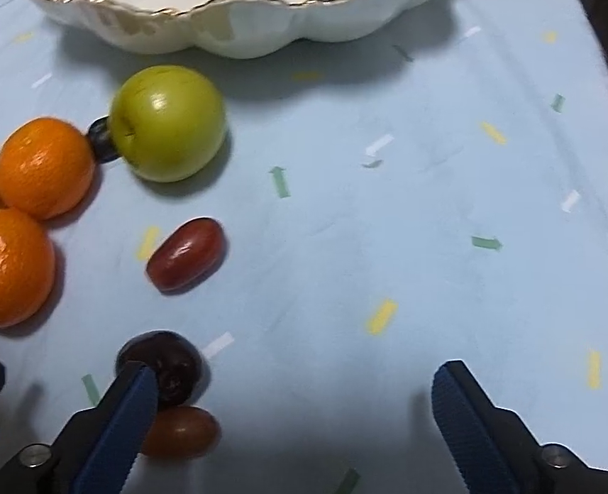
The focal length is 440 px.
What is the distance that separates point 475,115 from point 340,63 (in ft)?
0.244

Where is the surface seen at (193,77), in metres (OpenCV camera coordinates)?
(-0.043, -0.066, 0.158)

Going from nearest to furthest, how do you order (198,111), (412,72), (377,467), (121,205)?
1. (377,467)
2. (198,111)
3. (121,205)
4. (412,72)

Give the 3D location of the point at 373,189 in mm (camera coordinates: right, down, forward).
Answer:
(29, -24, 182)

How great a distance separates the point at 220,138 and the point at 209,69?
0.063 metres

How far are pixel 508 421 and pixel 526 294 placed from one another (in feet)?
0.312

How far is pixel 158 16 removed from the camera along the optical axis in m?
0.151

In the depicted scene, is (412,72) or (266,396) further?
(412,72)

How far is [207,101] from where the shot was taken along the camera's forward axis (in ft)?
0.520

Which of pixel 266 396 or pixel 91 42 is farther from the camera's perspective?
pixel 91 42

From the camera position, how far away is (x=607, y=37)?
50.2 centimetres

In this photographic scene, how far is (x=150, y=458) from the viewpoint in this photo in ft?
0.438

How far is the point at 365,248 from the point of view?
0.170 m

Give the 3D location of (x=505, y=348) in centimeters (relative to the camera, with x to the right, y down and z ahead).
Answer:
(7.8, 3.9, 15.4)

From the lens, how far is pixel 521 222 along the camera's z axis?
0.177 m

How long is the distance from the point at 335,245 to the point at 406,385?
2.35 inches

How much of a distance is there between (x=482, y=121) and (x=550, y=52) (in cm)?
9.4

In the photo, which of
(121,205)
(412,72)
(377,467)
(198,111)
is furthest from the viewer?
(412,72)

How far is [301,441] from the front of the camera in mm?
139

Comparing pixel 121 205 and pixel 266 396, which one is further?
pixel 121 205

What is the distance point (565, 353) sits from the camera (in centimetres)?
15.2

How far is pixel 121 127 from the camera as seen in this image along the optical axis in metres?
0.160

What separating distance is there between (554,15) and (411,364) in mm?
266
